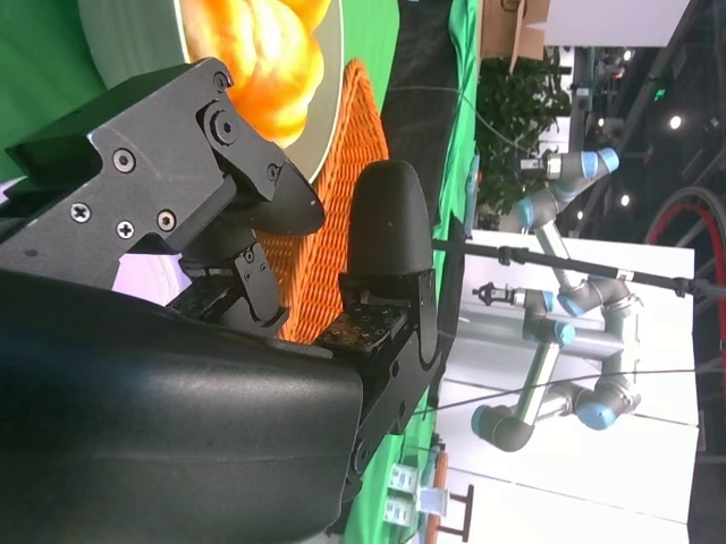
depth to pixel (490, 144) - 360 centimeters
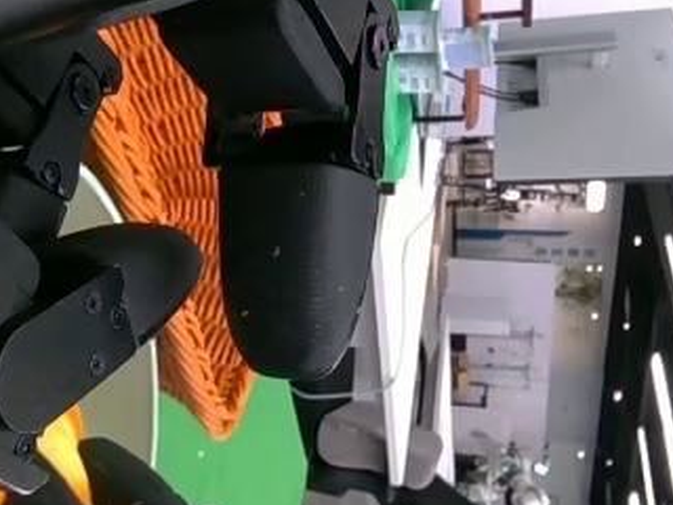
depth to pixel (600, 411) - 626 centimeters
